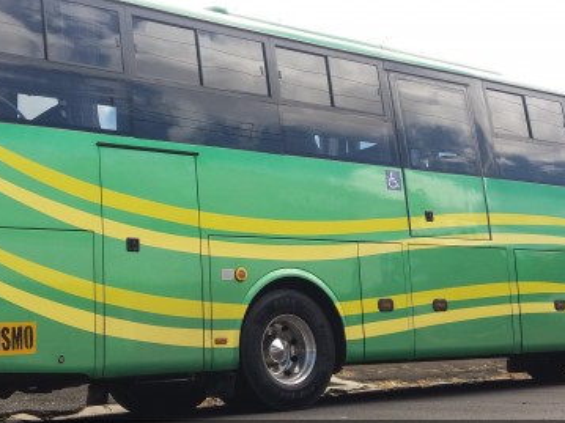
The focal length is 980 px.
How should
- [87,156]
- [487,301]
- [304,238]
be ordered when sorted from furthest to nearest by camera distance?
1. [487,301]
2. [304,238]
3. [87,156]

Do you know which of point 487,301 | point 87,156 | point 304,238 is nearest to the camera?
point 87,156

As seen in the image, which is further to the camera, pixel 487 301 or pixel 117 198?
pixel 487 301

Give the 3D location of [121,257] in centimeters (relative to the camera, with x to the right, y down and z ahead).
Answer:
(-124, 35, 763)

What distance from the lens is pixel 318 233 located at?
902cm

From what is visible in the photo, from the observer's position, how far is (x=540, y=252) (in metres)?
11.3

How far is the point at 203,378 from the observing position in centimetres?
852

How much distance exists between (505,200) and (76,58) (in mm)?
5377

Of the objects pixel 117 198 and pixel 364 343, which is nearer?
pixel 117 198

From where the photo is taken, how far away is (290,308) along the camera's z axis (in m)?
8.75

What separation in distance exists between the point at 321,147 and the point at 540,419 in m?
3.31

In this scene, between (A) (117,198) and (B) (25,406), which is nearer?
(A) (117,198)

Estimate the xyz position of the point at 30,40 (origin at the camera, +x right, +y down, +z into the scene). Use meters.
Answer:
(-1.90, -1.30, 7.43)

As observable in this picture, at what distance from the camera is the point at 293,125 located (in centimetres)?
902

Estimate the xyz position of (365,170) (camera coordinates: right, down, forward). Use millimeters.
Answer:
(810, -398, 9548)

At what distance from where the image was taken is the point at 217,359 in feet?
26.8

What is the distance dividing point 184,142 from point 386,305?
2631 millimetres

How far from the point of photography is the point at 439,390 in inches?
459

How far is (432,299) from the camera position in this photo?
9.86 meters

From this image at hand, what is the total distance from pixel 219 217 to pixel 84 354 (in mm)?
1709

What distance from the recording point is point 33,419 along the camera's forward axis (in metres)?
9.65

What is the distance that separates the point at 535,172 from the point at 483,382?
3321 mm

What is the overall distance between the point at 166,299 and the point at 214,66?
84.4 inches
